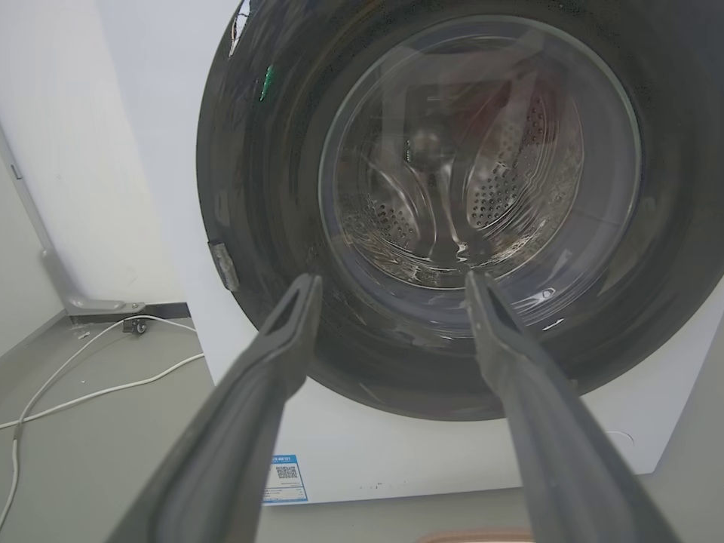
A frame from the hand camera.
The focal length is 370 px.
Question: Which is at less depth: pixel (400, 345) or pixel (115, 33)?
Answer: Pixel (115, 33)

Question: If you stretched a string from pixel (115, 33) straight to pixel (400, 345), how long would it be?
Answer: 373 millimetres

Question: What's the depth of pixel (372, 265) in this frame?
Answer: 413 millimetres

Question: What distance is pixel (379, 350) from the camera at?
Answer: 400 millimetres

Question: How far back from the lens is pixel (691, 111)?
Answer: 267 millimetres

